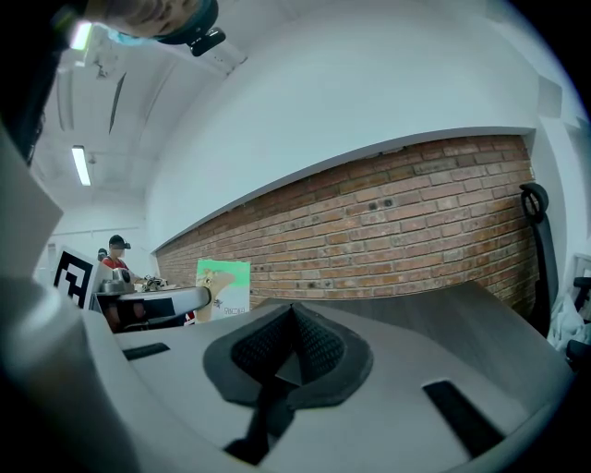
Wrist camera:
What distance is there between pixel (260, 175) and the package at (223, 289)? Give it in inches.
Estimated: 26.2 inches.
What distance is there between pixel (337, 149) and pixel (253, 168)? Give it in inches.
Estimated: 17.9 inches.
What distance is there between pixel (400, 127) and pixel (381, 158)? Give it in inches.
Estimated: 6.7 inches.
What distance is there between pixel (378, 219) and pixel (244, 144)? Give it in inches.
Estimated: 33.5 inches.
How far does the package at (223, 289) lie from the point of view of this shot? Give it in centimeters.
Depth: 16.5 centimeters.
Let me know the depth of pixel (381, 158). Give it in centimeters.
Close to 54.8 centimeters.
